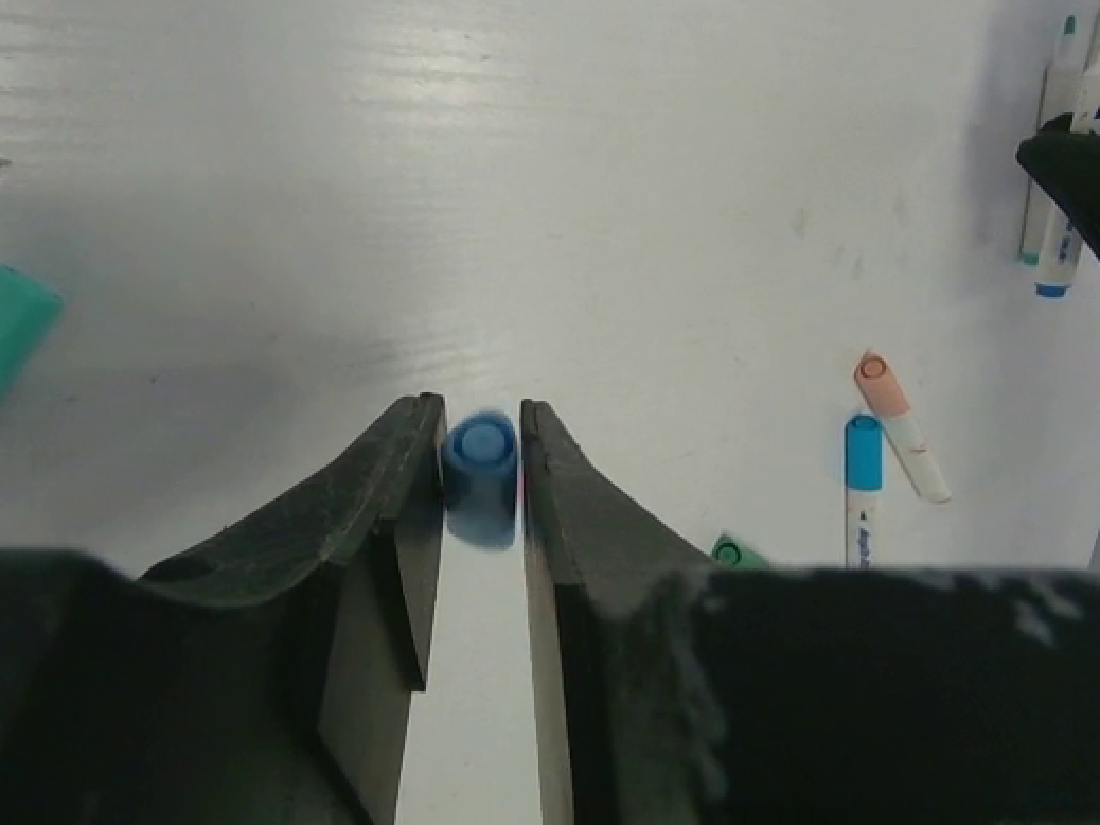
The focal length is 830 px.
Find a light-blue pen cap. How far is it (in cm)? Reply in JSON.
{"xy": [861, 431], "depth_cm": 31.7}
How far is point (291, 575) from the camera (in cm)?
7.1
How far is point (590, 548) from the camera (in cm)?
8.1
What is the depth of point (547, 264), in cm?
19.7
